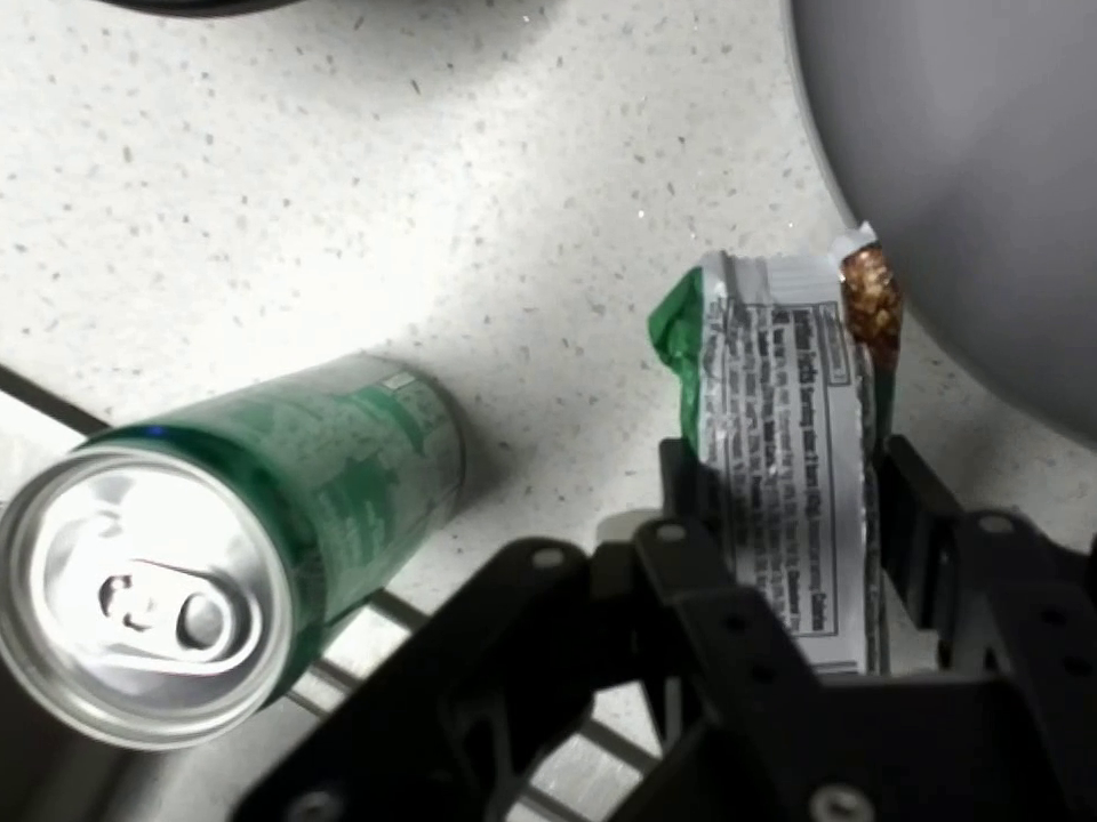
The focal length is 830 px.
The can — how long is it? A rough figure will do. Don't use digits. Answer: one hundred eight millimetres
